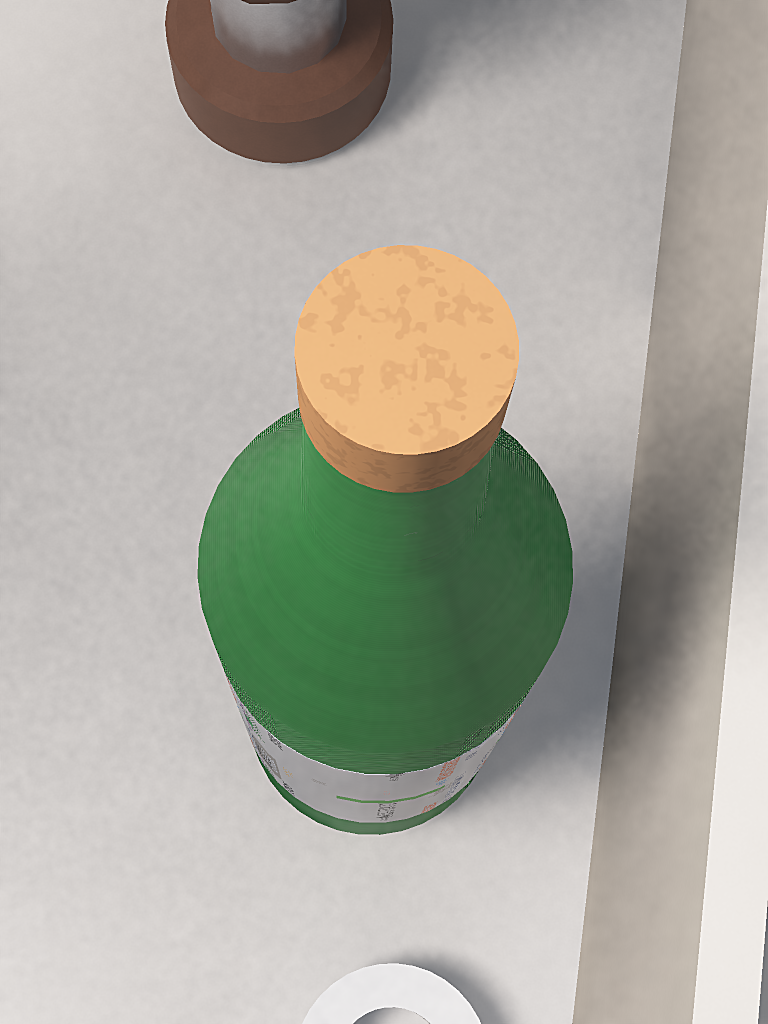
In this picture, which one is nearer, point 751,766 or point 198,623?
point 751,766

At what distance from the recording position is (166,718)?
1.640 ft

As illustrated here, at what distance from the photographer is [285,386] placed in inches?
20.94

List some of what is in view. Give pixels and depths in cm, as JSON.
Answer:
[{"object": "bottle", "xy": [387, 549], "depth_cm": 25.4}]

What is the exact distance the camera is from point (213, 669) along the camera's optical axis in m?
0.51

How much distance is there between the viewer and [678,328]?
47.5cm

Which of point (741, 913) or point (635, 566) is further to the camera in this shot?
point (635, 566)

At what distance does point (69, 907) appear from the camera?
19.03 inches

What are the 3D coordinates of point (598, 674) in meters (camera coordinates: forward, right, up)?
(0.507, 0.068, -0.051)

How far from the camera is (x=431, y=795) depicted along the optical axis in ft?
1.35

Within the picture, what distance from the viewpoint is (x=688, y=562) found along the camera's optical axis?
1.306 feet

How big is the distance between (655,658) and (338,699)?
149 mm

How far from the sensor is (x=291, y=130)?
53.0cm

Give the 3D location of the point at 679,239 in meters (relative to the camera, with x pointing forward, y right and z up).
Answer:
(0.502, 0.093, 0.085)

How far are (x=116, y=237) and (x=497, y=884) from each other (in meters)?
0.25

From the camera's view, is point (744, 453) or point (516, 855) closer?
point (744, 453)

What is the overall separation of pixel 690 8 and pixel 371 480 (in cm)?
39.7

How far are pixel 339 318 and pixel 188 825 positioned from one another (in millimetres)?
307
